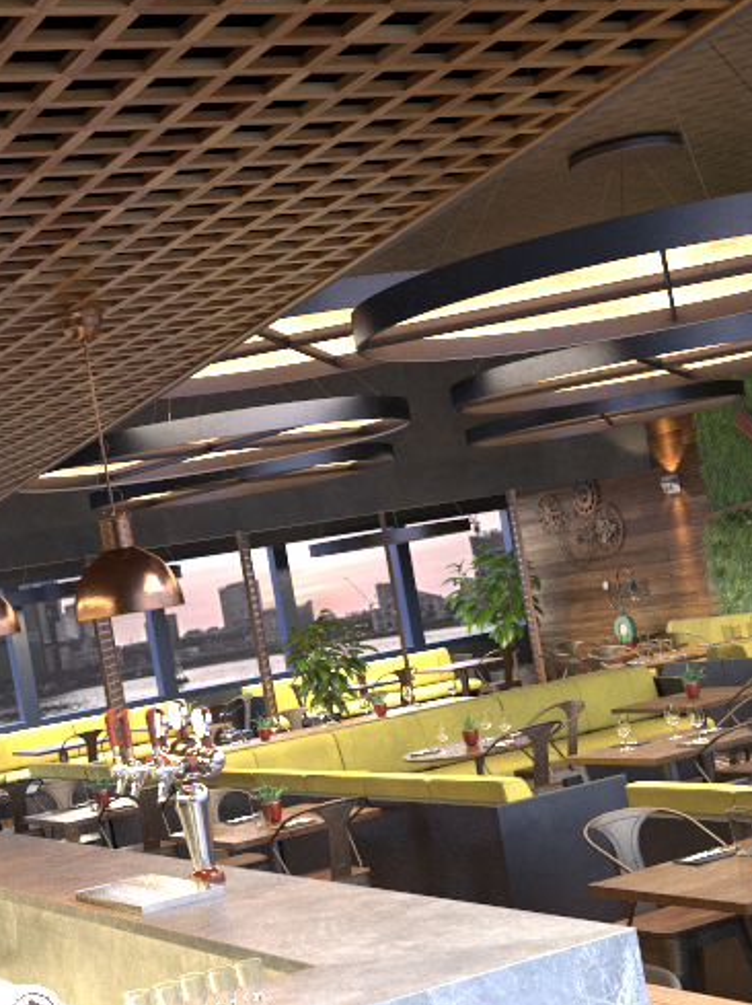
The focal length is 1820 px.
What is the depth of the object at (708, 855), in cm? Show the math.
Edges: (678, 864), (736, 848)
Actual span ≈ 22.5 cm
Span in pixels = √((736 - 678)² + (864 - 848)²) = 60 px
Distance from the camera = focal length × actual span / span in pixels = 1820 × 22.5 / 60 = 682.5 cm
